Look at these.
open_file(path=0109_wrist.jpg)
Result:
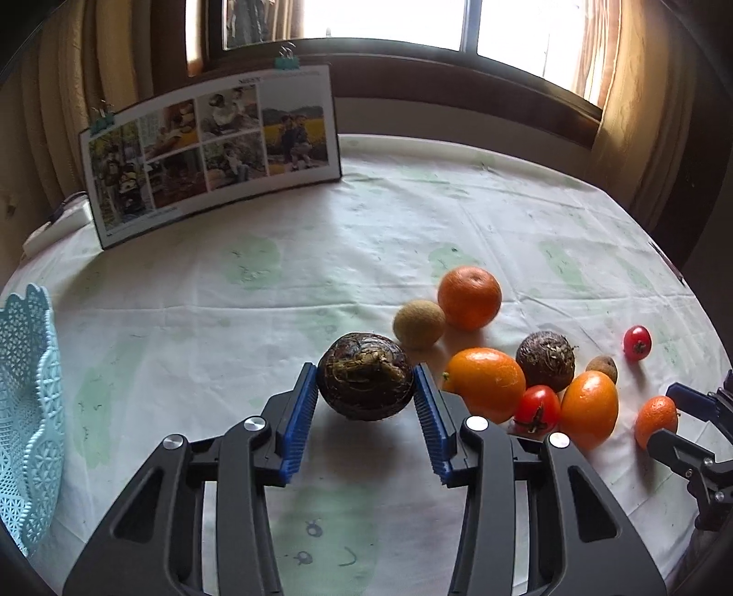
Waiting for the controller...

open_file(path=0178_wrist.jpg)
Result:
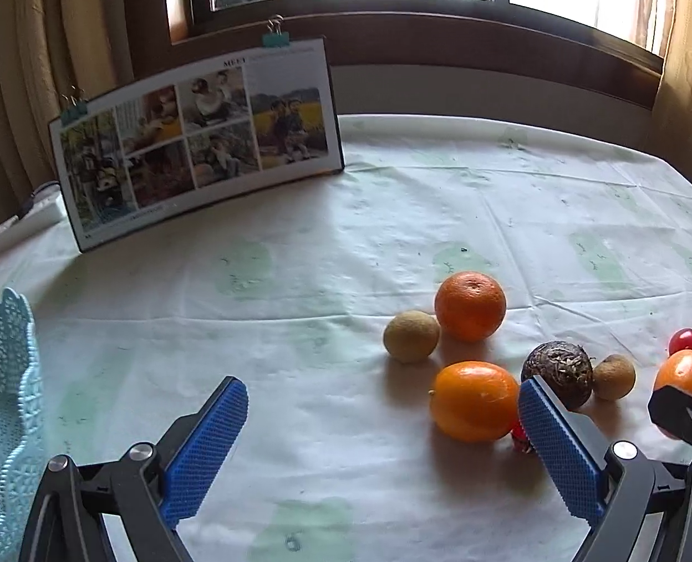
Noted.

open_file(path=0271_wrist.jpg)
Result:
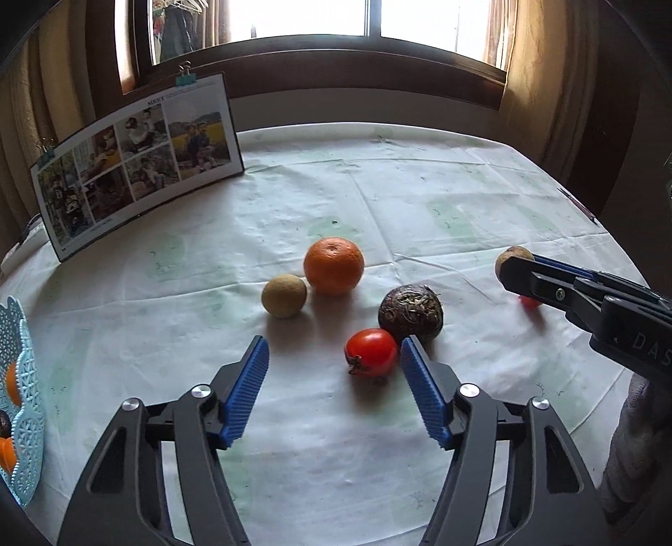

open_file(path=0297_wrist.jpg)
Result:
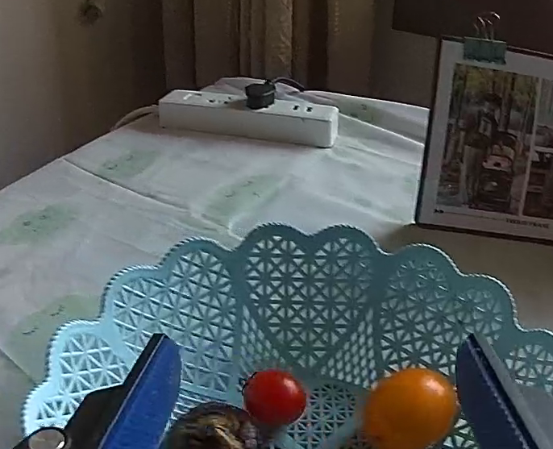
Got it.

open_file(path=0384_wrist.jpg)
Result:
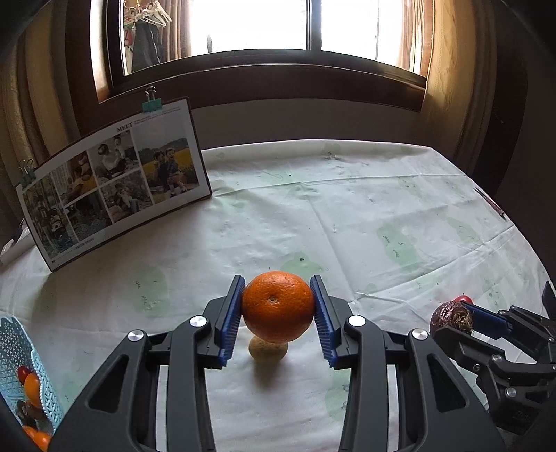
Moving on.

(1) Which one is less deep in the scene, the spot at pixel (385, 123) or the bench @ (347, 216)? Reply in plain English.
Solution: Between the spot at pixel (385, 123) and the bench @ (347, 216), the lens is nearest to the bench @ (347, 216).
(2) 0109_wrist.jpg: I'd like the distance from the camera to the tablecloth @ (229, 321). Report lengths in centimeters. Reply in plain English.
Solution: By my estimate, the tablecloth @ (229, 321) is 15.8 centimeters from the camera.
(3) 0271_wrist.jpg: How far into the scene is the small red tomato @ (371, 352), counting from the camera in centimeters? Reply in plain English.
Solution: The depth at the small red tomato @ (371, 352) is 12.3 centimeters.
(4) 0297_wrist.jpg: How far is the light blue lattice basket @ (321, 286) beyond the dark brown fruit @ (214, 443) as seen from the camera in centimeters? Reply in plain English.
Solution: The distance from the camera to the light blue lattice basket @ (321, 286) minus the distance to the dark brown fruit @ (214, 443) comes out to 7.7 centimeters.
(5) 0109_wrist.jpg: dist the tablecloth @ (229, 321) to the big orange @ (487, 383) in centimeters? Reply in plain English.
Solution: The real-world distance between the tablecloth @ (229, 321) and the big orange @ (487, 383) is approximately 14.5 centimeters.
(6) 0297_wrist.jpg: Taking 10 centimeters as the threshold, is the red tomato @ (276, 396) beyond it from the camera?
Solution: Yes
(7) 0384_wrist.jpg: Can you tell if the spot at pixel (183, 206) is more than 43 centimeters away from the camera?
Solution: No
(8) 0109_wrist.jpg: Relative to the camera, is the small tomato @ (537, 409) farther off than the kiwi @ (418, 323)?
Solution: No
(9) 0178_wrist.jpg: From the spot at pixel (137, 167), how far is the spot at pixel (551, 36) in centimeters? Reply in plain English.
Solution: The 3D distance between the spot at pixel (137, 167) and the spot at pixel (551, 36) comes to 78.5 centimeters.
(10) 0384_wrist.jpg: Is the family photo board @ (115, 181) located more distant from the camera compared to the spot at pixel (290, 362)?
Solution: Yes
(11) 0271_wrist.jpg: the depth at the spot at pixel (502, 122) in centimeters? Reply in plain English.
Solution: The camera's distance to the spot at pixel (502, 122) comes out to 63.5 centimeters.
